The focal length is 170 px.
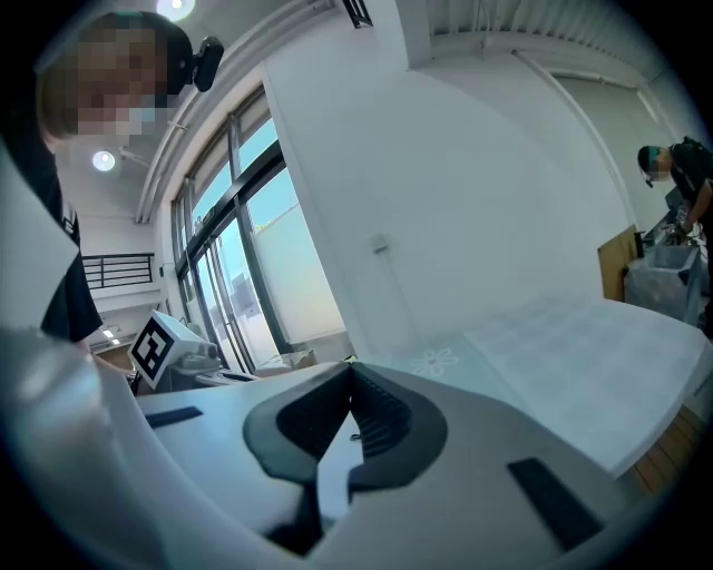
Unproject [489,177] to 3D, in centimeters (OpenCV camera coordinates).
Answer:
(69.1, -54.4, 65.0)

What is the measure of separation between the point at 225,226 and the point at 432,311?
245.8 centimetres

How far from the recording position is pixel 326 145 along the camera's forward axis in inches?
36.73

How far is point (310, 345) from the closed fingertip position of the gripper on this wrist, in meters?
1.676

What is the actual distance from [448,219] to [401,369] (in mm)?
720

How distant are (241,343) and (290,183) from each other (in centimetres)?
197.0

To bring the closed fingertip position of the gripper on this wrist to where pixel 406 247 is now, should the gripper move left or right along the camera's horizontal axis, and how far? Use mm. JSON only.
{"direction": "right", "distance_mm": 266}

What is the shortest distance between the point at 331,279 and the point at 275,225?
989mm

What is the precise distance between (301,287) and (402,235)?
1.006m

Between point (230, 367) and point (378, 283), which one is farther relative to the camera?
point (230, 367)

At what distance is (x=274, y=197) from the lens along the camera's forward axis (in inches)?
59.29

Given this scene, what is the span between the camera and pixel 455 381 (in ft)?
1.104

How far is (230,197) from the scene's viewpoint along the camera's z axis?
1.595 metres

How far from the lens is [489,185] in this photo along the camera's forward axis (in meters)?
0.657

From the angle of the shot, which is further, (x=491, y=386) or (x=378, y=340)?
(x=378, y=340)

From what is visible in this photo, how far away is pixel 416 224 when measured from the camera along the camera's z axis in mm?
813

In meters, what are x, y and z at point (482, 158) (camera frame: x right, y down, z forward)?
(0.675, -0.660, 0.646)

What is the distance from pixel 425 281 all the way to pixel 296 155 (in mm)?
1219

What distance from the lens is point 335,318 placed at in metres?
1.386

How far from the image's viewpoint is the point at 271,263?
1.566m

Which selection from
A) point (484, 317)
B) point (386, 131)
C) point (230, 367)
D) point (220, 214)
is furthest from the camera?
point (230, 367)

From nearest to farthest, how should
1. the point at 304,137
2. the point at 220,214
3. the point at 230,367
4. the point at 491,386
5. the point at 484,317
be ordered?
1. the point at 491,386
2. the point at 484,317
3. the point at 304,137
4. the point at 220,214
5. the point at 230,367

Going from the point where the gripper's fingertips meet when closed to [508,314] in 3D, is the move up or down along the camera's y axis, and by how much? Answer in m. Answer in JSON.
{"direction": "down", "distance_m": 0.065}

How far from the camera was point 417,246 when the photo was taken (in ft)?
2.700

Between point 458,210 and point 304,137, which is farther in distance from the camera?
point 304,137

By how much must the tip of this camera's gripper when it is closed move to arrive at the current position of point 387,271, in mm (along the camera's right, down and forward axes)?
(173, -114, 783)

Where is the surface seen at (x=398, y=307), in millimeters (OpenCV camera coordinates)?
(227, 137, 885)
